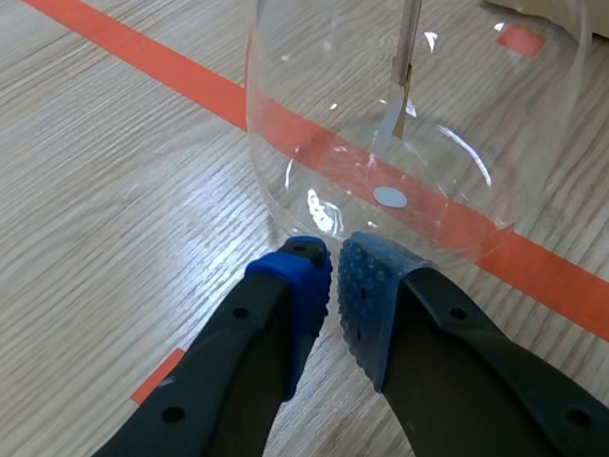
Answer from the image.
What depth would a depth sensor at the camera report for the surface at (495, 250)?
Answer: 175 mm
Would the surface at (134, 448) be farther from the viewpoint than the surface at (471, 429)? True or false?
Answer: False
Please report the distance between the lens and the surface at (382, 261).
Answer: 133 mm
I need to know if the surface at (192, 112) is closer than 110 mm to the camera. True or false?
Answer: False
